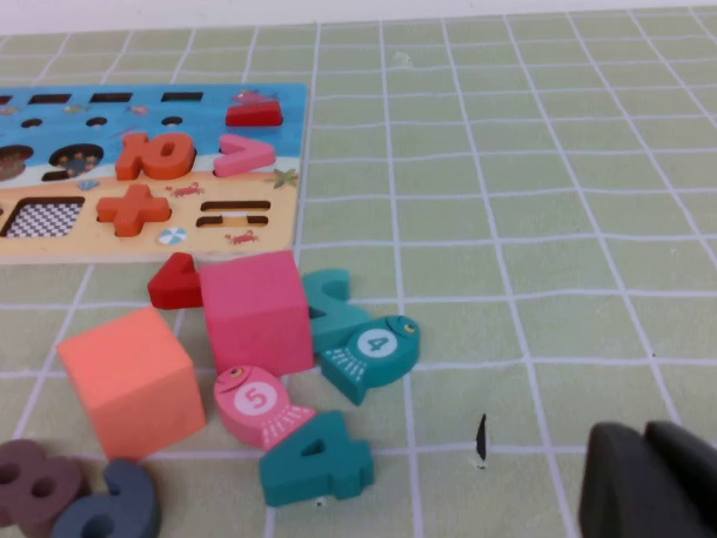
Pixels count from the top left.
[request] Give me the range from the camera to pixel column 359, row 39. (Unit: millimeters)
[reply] 515 mm
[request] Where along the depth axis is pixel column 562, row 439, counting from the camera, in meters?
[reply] 0.25 m
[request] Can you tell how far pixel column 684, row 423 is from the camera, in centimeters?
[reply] 26 cm
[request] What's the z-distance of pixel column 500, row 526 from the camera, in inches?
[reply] 9 in
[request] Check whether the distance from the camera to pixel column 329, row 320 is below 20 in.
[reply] yes
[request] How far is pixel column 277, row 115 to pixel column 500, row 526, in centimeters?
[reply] 27 cm
